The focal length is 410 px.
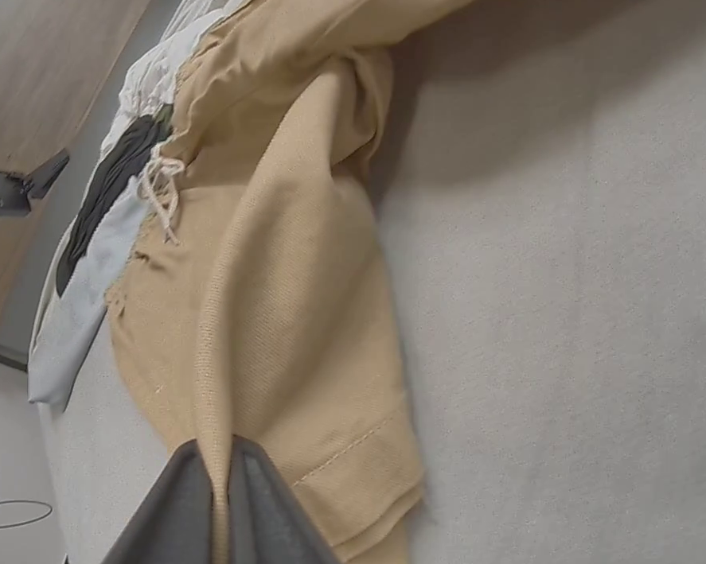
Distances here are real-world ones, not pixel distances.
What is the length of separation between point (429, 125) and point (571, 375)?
10.4cm

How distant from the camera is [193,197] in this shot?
318mm

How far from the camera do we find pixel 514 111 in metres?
0.134

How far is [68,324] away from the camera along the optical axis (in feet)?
1.452

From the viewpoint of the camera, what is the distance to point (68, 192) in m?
0.853

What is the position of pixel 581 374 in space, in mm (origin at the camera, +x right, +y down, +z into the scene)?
(56, 22, 99)

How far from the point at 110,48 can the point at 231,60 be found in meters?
1.019

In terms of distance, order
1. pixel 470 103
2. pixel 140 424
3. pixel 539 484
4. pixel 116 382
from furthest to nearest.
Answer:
pixel 116 382 → pixel 140 424 → pixel 470 103 → pixel 539 484

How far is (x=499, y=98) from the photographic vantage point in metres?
0.140

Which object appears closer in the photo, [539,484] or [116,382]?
[539,484]

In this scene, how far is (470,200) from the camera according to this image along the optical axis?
13.9 cm

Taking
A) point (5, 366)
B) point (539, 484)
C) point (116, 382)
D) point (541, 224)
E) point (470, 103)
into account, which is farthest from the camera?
point (5, 366)

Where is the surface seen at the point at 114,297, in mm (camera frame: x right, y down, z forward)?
(-228, 20, 357)

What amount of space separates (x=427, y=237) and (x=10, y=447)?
48.31 inches

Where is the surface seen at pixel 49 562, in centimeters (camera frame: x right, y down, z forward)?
(-84.7, 92.8, 92.9)

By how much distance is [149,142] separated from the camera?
0.474 meters

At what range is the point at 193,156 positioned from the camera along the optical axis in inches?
12.74

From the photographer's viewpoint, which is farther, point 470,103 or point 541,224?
point 470,103

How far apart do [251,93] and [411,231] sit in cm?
12.3

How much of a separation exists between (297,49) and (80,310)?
0.456 meters

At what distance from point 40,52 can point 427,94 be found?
1.122m

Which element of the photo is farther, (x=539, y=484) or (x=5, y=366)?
(x=5, y=366)

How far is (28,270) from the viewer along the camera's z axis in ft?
2.626
